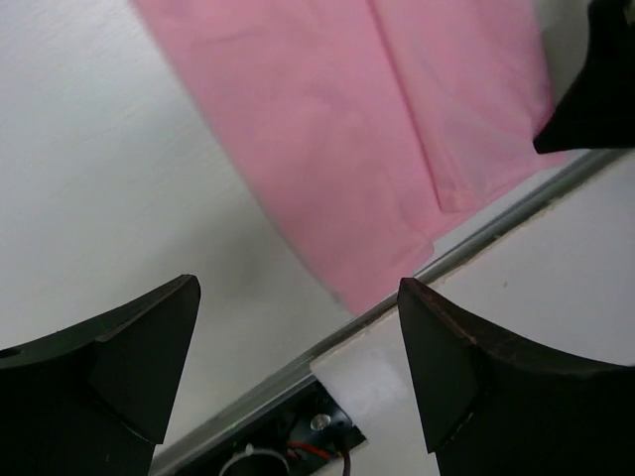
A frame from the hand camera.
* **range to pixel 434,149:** 30 cm
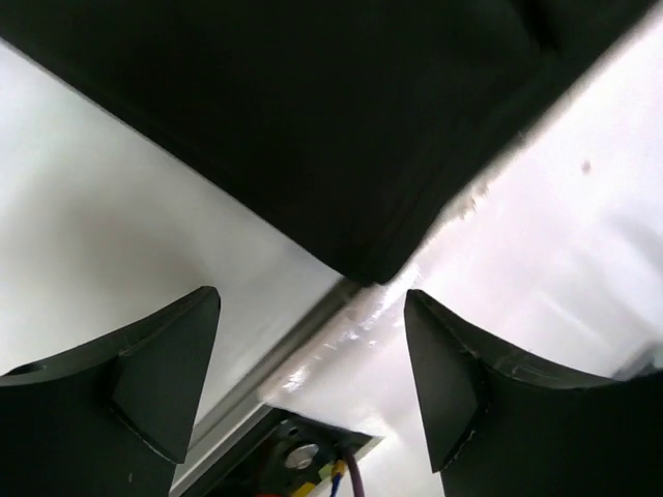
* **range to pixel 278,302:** 17 cm
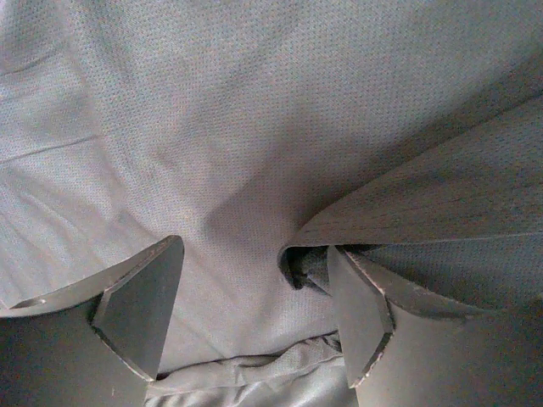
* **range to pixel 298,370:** 22 cm
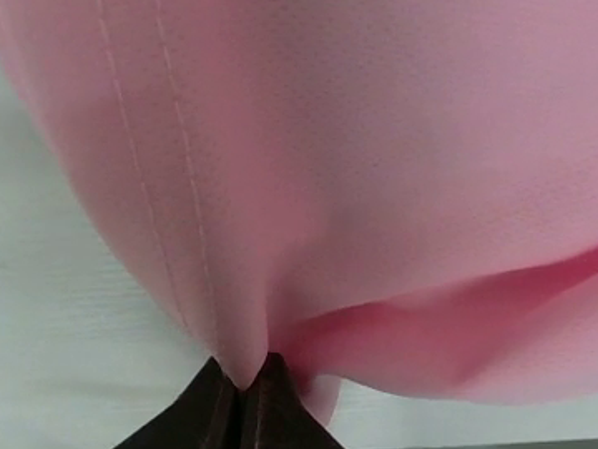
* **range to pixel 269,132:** 10 cm
